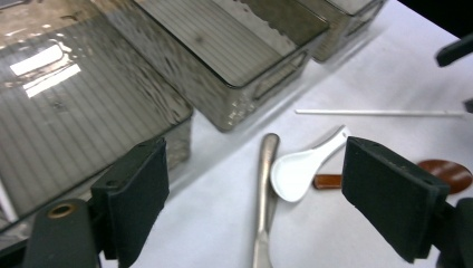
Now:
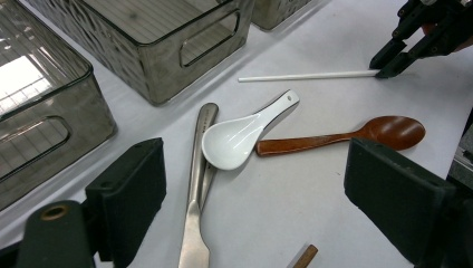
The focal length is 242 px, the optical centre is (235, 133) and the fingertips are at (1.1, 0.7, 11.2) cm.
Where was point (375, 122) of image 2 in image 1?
[425, 164]
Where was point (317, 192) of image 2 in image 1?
[368, 228]
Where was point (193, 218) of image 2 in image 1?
[261, 245]
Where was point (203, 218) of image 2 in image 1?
[269, 245]
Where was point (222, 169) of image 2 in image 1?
[286, 200]
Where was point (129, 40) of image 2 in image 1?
[221, 81]
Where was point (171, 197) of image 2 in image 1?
[237, 221]
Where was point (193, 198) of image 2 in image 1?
[261, 225]
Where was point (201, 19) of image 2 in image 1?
[280, 62]
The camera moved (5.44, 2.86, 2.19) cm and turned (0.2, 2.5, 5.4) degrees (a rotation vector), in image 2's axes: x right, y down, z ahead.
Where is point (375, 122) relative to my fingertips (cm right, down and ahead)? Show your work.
In image 1: (425, 164)
Lens distortion: small
With the camera's turn undone = (425, 164) rotated by (-0.2, -2.5, -5.4) degrees = (411, 147)
Disparity in x = 411 - 375 = 36 px
Pixels from centre = 411 - 235 = 176 px
Depth = (focal length * move right - pixels from centre * move ahead) / disparity = (242 * 5.44 - 176 * 2.19) / 36 = (1316.48 - 385.44) / 36 = 931.04 / 36 = 25.9 cm
Right of the camera: about 15.1 cm
Down from the camera: about -1.2 cm
Offset = (right, down, depth) - fingertips = (15.1, -1.2, 25.9) - (1.1, 0.7, 11.2) = (14.0, -1.9, 14.7) cm
Between the fingers? no
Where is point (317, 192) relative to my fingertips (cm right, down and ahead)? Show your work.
In image 1: (368, 228)
Lens distortion: small
With the camera's turn undone = (368, 228) rotated by (-0.2, -2.5, -5.4) degrees = (363, 215)
Disparity in x = 363 - 317 = 46 px
Pixels from centre = 363 - 235 = 128 px
Depth = (focal length * move right - pixels from centre * move ahead) / disparity = (242 * 5.44 - 128 * 2.19) / 46 = (1316.48 - 280.32) / 46 = 1036.16 / 46 = 22.5 cm
Right of the camera = (x - centre x) * depth / focal length = (317 - 235) * 22.5 / 242 = 7.6 cm
Down from the camera = (y - centre y) * depth / focal length = (192 - 133) * 22.5 / 242 = 5.5 cm
Offset = (right, down, depth) - fingertips = (7.6, 5.5, 22.5) - (1.1, 0.7, 11.2) = (6.5, 4.8, 11.3) cm
Between the fingers? no
